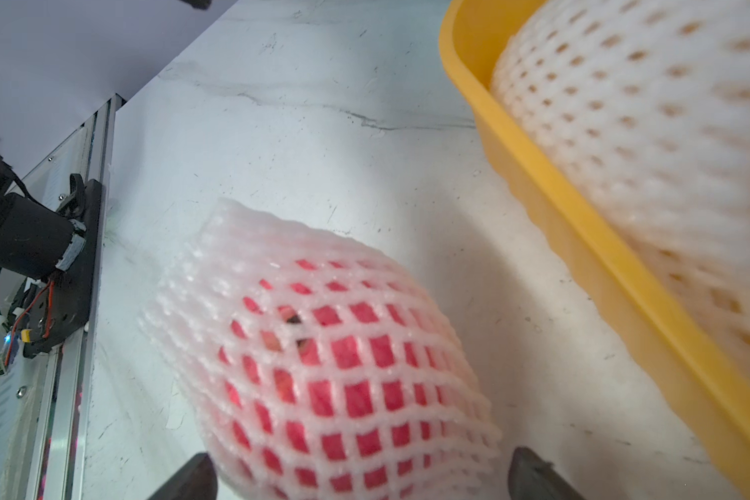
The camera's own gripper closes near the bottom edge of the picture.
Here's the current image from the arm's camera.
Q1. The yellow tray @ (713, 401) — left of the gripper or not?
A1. No

